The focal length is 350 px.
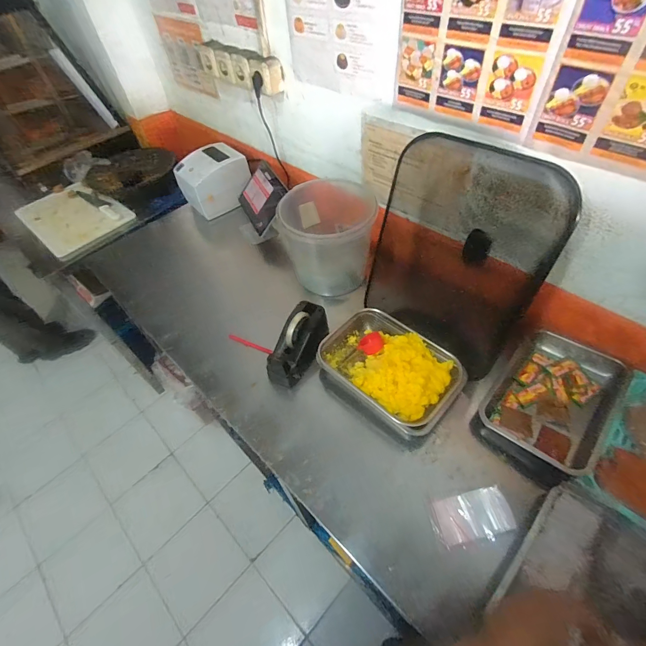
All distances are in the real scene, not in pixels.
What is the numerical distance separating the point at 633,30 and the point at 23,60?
171.2 centimetres

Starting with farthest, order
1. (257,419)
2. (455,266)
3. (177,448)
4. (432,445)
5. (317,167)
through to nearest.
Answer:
(177,448) > (317,167) > (455,266) > (257,419) > (432,445)

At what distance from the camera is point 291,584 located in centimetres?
125.6

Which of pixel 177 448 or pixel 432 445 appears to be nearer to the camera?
pixel 432 445

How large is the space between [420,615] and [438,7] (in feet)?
3.287

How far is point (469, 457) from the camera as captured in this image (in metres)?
0.706

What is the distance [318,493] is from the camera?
2.229ft

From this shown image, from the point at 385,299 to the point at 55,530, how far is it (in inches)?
63.12

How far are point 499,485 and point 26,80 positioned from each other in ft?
6.261

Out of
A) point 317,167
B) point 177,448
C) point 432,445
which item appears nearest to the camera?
point 432,445

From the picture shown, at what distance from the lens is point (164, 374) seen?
4.319ft

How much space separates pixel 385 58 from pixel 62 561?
1.881 meters

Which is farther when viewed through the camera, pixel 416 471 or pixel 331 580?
pixel 331 580

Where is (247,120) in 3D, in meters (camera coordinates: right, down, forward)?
(-0.246, -0.660, 1.140)

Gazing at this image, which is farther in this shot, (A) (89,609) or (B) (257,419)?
(A) (89,609)

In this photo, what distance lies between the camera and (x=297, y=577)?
1.269 meters

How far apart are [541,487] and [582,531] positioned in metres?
0.103

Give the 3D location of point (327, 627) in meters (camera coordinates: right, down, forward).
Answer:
(0.017, 1.034, 1.189)

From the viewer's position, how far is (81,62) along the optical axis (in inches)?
58.24

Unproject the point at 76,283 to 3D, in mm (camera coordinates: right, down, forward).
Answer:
(-966, -154, 1376)

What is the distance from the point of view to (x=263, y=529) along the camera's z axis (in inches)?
52.70

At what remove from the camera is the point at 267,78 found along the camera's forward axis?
3.003 ft

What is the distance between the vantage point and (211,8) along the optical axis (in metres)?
0.971
